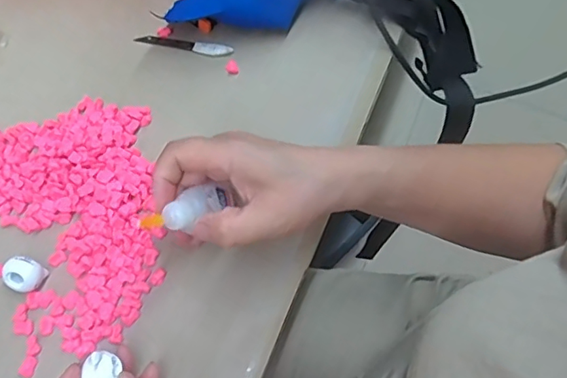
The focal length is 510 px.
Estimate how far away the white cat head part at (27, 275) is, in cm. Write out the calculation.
Endpoints: (1, 274), (48, 274)
Real span: about 3.1 cm
Span in pixels = 48 - 1 = 47 px
Distance from the camera = focal length * real span / span in pixels = 510 * 3.1 / 47 = 33.6 cm
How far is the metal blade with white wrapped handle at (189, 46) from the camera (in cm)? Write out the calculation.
Endpoints: (134, 39), (233, 52)
Real span: about 8.3 cm
Span in pixels = sqrt((233 - 134)^2 + (52 - 39)^2) = 100 px
Distance from the camera = focal length * real span / span in pixels = 510 * 8.3 / 100 = 42.3 cm
